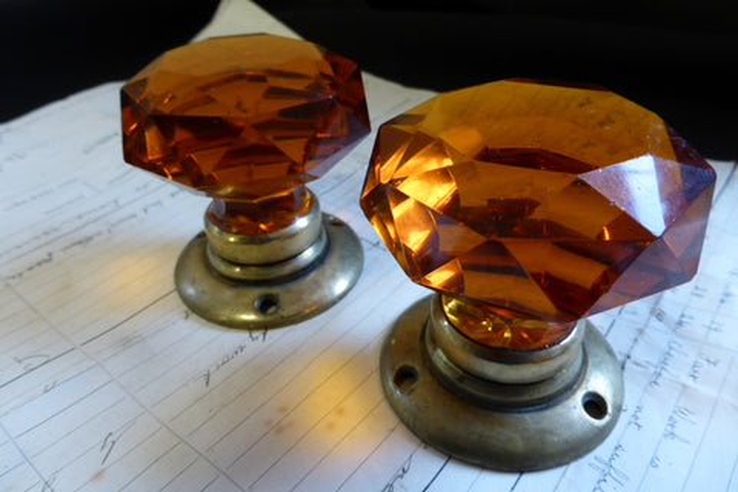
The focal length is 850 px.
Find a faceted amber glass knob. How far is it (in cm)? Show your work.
Position in the image: (537, 200)
Opposite edges: (365, 188), (706, 216)
Size in pixels = √((706 - 365)² + (216 - 188)²) = 342 px
Actual size ≈ 5.9 cm
Distance from the camera = focal length × actual size / size in pixels = 850 × 5.9 / 342 = 14.7 cm
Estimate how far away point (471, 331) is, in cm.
17.5
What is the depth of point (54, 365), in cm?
20.2
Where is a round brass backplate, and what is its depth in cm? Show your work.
Position in the image: (500, 425)
Opposite edges: (383, 385), (614, 425)
Size in pixels = √((614 - 383)² + (425 - 385)²) = 234 px
Actual size ≈ 5.0 cm
Distance from the camera = focal length × actual size / size in pixels = 850 × 5.0 / 234 = 18.2 cm
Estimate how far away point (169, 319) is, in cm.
21.5
